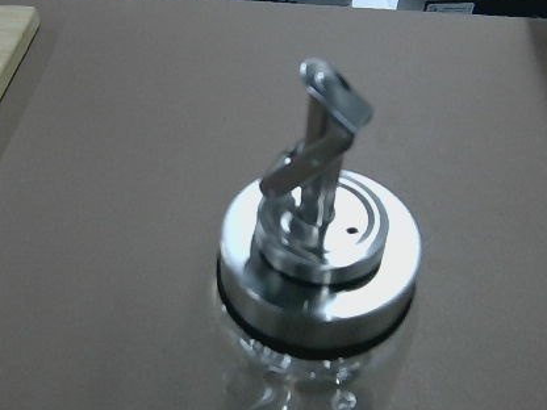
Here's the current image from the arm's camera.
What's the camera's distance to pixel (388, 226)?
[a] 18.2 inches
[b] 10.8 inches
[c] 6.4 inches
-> [c] 6.4 inches
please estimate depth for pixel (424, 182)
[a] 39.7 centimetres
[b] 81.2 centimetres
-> [a] 39.7 centimetres
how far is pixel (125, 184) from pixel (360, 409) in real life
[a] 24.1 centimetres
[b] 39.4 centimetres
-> [a] 24.1 centimetres
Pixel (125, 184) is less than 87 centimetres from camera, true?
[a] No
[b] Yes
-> [b] Yes
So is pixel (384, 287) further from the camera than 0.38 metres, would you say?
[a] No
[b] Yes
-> [a] No
